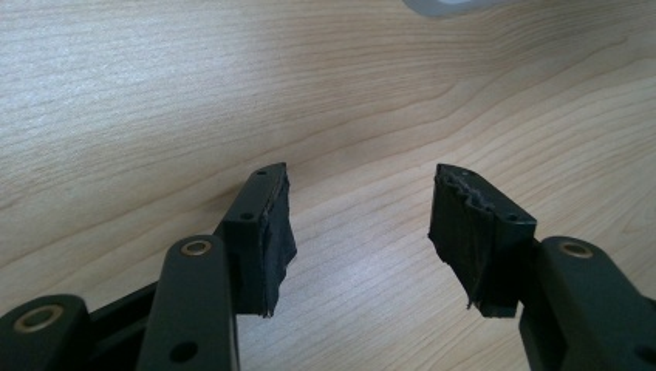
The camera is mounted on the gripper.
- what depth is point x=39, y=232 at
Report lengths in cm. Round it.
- roughly 9 cm
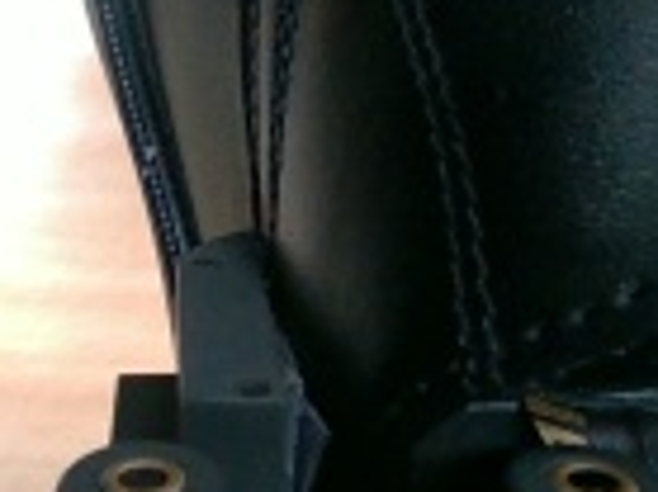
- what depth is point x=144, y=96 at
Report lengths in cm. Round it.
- roughly 16 cm
